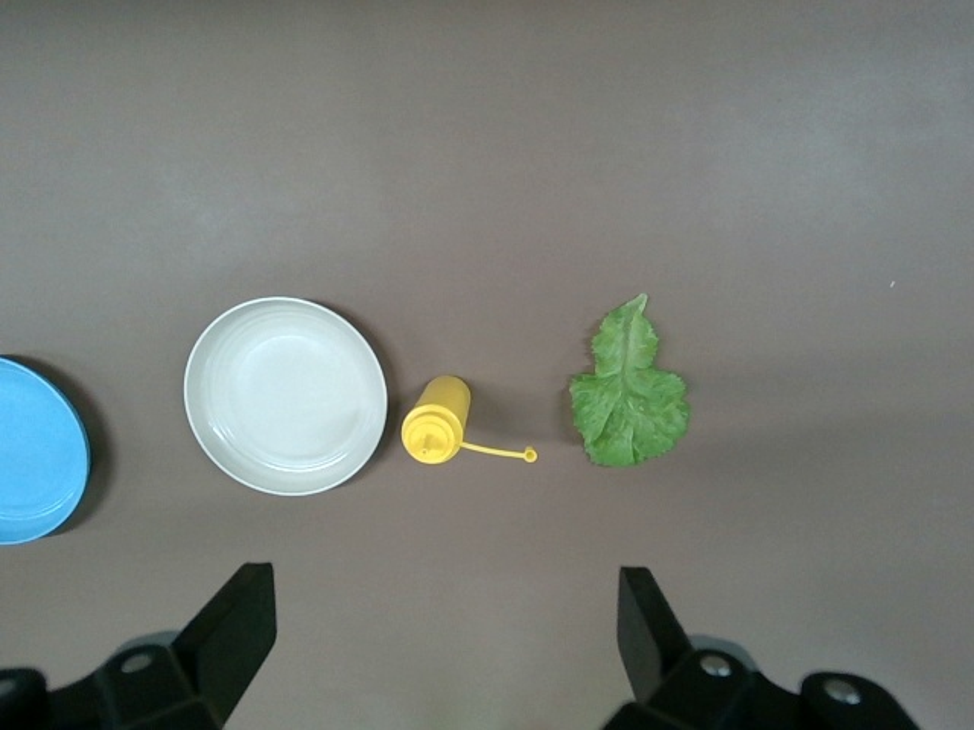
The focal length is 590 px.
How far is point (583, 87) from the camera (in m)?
0.540
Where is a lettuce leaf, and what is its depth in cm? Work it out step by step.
Position in the image: (630, 409)
Endpoints: (598, 332), (652, 456)
Span in pixels = sqrt((652 - 598)^2 + (456 - 332)^2) = 135 px
Physical span ≈ 13.8 cm
Depth = focal length * physical span / span in pixels = 590 * 13.8 / 135 = 60.3 cm
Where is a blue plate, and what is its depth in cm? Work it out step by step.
Position in the image: (46, 460)
Endpoints: (44, 379), (44, 534)
Span in pixels = 534 - 379 = 155 px
Physical span ≈ 15.9 cm
Depth = focal length * physical span / span in pixels = 590 * 15.9 / 155 = 60.5 cm
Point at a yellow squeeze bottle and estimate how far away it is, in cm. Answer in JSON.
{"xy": [434, 425], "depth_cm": 44.0}
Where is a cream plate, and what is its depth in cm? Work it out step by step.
Position in the image: (285, 399)
Endpoints: (184, 396), (385, 396)
Span in pixels = 385 - 184 = 201 px
Physical span ≈ 19.6 cm
Depth = focal length * physical span / span in pixels = 590 * 19.6 / 201 = 57.5 cm
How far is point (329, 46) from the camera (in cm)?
53.6
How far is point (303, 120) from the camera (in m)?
0.548
